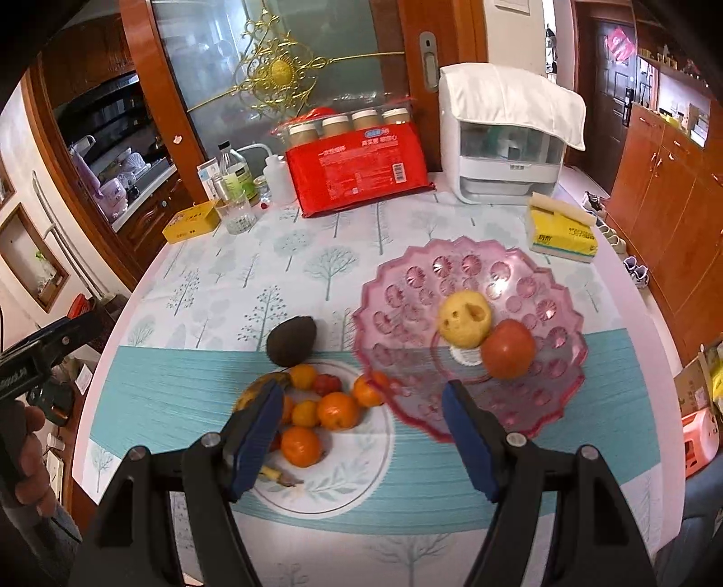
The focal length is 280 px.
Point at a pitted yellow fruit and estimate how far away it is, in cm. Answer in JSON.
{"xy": [466, 319], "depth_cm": 29.5}
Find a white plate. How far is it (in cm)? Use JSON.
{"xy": [357, 479], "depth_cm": 26.1}
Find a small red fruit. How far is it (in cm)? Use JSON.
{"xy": [326, 384], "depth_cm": 30.6}
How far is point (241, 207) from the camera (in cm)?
55.9
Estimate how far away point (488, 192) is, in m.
0.504
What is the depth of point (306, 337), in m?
0.340
